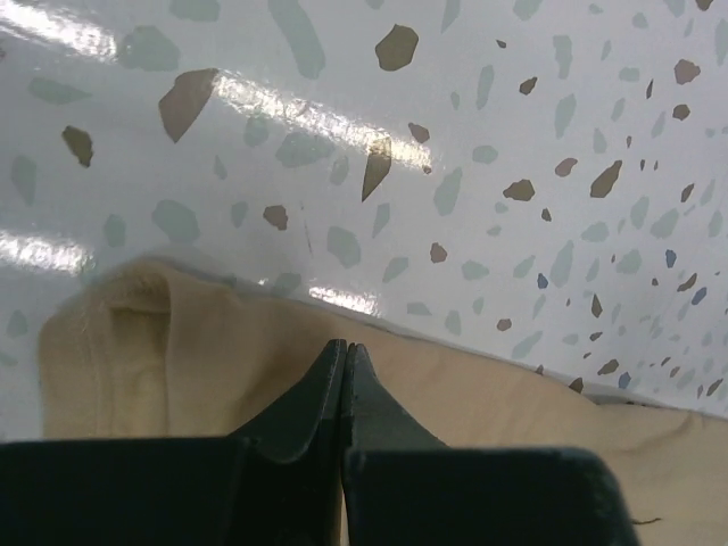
What's the 3D distance the point at (35,385) to the point at (196,297)?
Approximately 66 mm
Can you tell me which is farther away, the point at (35,385) or the point at (395,358)?
The point at (395,358)
What's the distance from my viewpoint to the point at (349,138)?
Approximately 174 mm
how far is it the point at (395,358) to the point at (195,79)
Approximately 143 mm
Find the distance between the point at (185,371) and the point at (267,372).
Approximately 32 mm
Which has the larger distance to the camera, the point at (195,79) or the point at (267,372)?
The point at (267,372)
